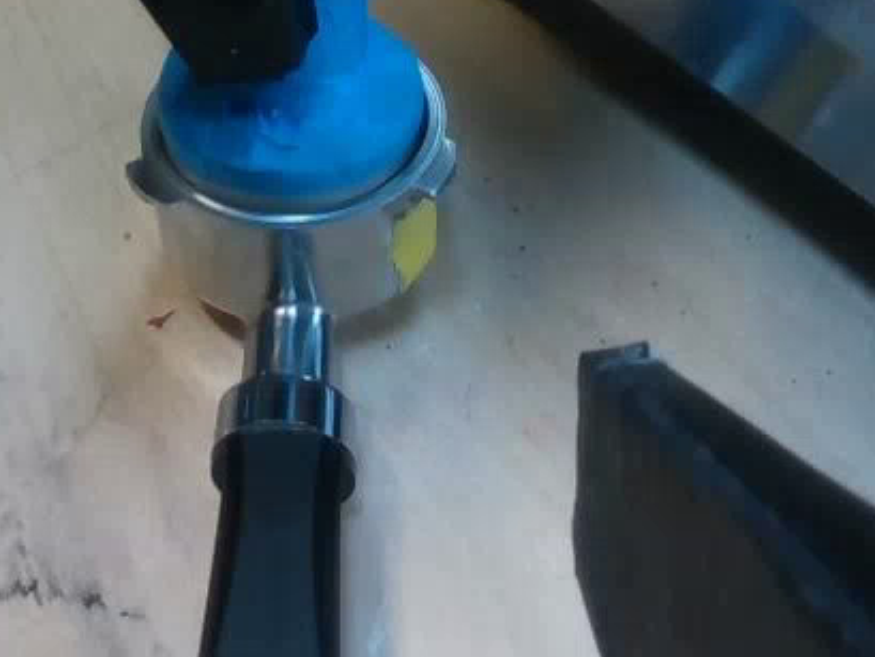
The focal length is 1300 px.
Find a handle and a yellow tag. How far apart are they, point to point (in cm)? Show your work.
Handle: pixel (285, 480), depth ≈ 22.1 cm
Yellow tag: pixel (413, 230), depth ≈ 24.9 cm
Difference across the image ≈ 4.8 cm
Depth difference = 24.9 - 22.1 = 2.8 cm
Straight-line distance = √(difference across the image² + depth difference²) = √(4.8² + 2.8²) = 5.6 cm
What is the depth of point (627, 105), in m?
0.31
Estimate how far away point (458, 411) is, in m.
0.26
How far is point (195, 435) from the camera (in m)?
0.26
